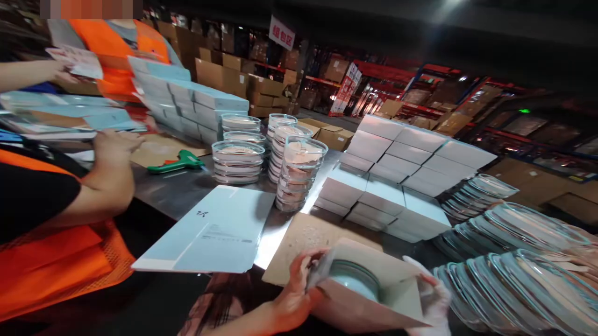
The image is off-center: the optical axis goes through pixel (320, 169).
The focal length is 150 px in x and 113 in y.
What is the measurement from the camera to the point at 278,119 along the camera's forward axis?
655 millimetres

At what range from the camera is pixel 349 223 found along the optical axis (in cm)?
60.0

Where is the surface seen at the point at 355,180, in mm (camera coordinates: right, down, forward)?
(126, 53, 541)

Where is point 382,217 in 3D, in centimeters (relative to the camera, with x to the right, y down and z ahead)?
(21.7, 22.3, 52.0)

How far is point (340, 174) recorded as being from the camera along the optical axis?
557mm

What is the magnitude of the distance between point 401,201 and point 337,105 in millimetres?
8368

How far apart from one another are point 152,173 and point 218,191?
0.282m

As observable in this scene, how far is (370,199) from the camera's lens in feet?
1.616

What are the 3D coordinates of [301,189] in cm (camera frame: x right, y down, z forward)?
(-6.7, 9.1, 50.4)

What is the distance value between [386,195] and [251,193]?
464mm

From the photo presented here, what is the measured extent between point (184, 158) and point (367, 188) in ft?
2.496

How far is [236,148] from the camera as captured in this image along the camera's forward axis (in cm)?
55.2

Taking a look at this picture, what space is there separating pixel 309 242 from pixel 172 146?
0.828m

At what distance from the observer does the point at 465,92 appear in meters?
5.493

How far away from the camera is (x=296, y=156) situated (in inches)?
15.89

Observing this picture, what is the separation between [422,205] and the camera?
1.637 feet

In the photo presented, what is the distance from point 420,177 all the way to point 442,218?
0.194m

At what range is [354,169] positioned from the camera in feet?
2.047
